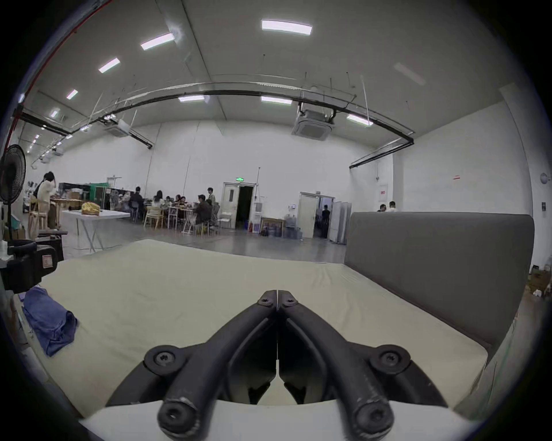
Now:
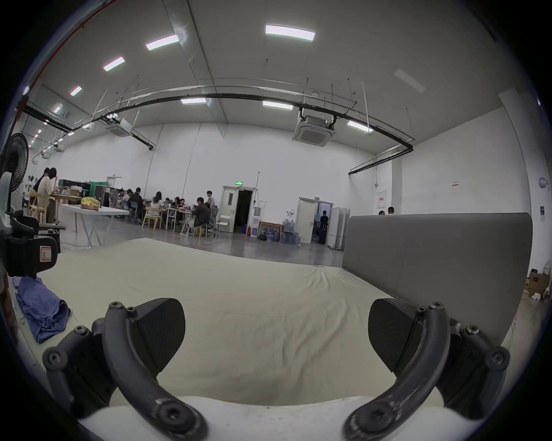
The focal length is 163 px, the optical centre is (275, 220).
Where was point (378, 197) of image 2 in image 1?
[379, 191]
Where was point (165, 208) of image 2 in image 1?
[166, 207]
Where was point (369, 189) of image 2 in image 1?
[370, 183]
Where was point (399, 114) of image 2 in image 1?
[399, 107]
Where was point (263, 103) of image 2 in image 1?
[261, 99]
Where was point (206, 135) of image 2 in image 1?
[205, 132]
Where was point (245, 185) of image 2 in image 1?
[245, 181]
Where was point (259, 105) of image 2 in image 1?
[257, 100]
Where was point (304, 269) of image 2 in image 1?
[307, 266]
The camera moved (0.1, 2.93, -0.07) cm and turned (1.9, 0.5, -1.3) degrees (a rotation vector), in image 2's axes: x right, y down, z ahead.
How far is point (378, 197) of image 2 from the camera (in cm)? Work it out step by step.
In image 1: (379, 191)
Lens distortion: too large to triangulate
Depth ≈ 745.3 cm
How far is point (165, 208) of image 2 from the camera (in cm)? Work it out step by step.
In image 1: (166, 207)
Lens distortion: too large to triangulate
Depth ≈ 472.1 cm
